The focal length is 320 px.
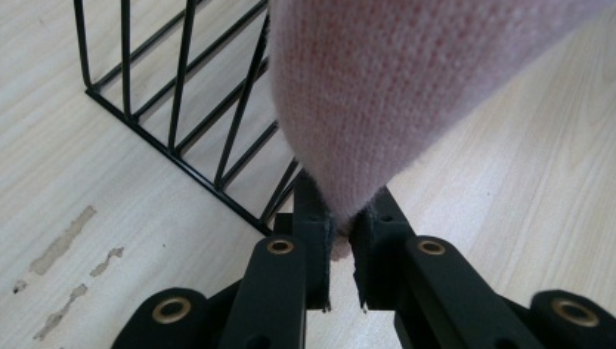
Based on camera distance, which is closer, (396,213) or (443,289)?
(443,289)

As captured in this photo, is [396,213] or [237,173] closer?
[396,213]

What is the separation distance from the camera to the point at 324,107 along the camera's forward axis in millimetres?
72

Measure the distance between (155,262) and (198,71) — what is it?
11.6 centimetres

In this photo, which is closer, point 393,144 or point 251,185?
point 393,144

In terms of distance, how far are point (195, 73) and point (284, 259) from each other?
0.552 ft

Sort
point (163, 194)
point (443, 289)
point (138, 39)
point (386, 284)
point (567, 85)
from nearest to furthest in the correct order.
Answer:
point (443, 289) → point (386, 284) → point (163, 194) → point (138, 39) → point (567, 85)

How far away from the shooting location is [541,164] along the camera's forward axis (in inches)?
8.33

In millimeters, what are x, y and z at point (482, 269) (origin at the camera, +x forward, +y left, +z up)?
(186, -102, -56)

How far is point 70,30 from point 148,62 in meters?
0.05

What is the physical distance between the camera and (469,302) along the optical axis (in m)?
0.06

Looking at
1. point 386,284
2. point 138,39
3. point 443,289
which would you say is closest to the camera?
point 443,289

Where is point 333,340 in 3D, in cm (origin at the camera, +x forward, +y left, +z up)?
(16.5, -1.3, -8.6)

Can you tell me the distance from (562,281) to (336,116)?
20.2cm

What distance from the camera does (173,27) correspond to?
209 mm

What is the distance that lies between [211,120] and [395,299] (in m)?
0.15

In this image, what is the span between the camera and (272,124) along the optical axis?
0.636 ft

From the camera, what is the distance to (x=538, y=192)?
0.20 metres

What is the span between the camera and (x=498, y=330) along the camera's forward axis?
49 mm

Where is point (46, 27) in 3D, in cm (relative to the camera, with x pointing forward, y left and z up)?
(19.8, 16.3, 9.1)

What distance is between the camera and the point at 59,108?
18.3cm

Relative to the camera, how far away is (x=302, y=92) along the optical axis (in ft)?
0.24
